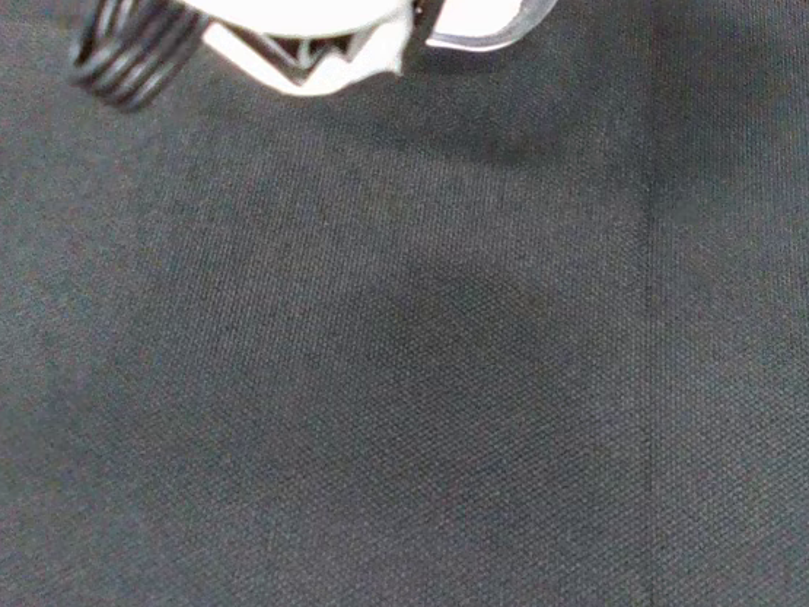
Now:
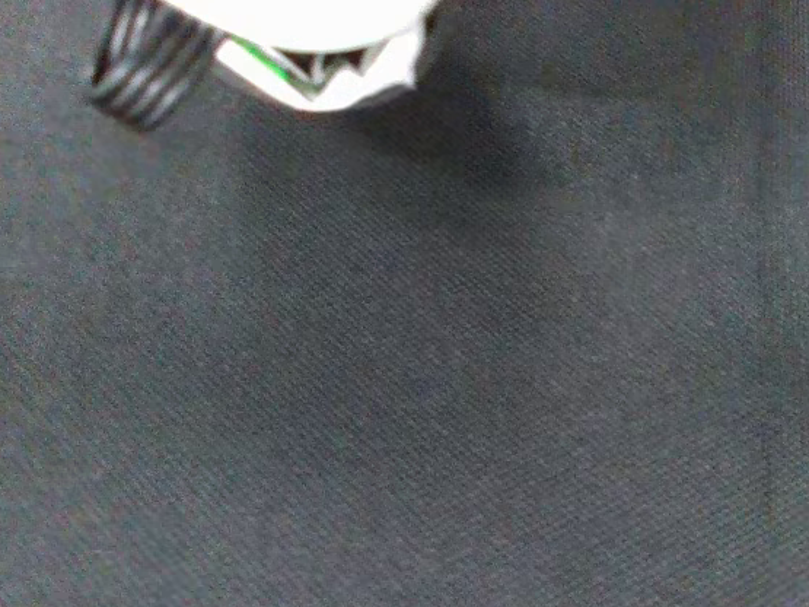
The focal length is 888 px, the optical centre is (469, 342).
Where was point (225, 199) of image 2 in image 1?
[220, 258]
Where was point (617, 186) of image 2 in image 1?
[535, 230]
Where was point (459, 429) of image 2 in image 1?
[411, 436]
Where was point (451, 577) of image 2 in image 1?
[405, 549]
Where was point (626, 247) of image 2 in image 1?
[542, 282]
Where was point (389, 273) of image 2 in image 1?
[353, 313]
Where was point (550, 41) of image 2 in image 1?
[480, 108]
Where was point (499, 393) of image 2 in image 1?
[441, 405]
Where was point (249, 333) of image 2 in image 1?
[245, 367]
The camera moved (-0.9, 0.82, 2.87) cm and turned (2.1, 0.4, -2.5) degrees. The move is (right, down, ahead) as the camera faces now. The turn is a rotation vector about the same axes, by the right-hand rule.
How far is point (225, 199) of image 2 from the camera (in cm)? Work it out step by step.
Match in image 1: (220, 258)
Lens distortion: small
With the camera's turn undone = (220, 258) rotated by (-2.1, -0.4, 2.5) degrees = (217, 280)
Disparity in y = 280 − 199 = 81 px
Pixels from centre = 280 − 342 = -62 px
Depth = (focal length × move down − pixels from centre × move ahead) ÷ disparity = (888 × 0.82 − (-62) × 2.87) ÷ 81 = (728.16 − (-177.94)) ÷ 81 = 906.1 ÷ 81 = 11.2 cm
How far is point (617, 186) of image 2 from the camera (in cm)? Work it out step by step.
Match in image 1: (535, 230)
Lens distortion: small
With the camera's turn undone = (535, 230) rotated by (-2.1, -0.4, 2.5) degrees = (533, 266)
Disparity in x = 533 − 617 = -84 px
Pixels from centre = 533 − 469 = 64 px
Depth = (focal length × move right − pixels from centre × move ahead) ÷ disparity = (888 × (-0.9) − 64 × 2.87) ÷ (-84) = (-799.2 − 183.68) ÷ (-84) = -982.88 ÷ (-84) = 11.7 cm
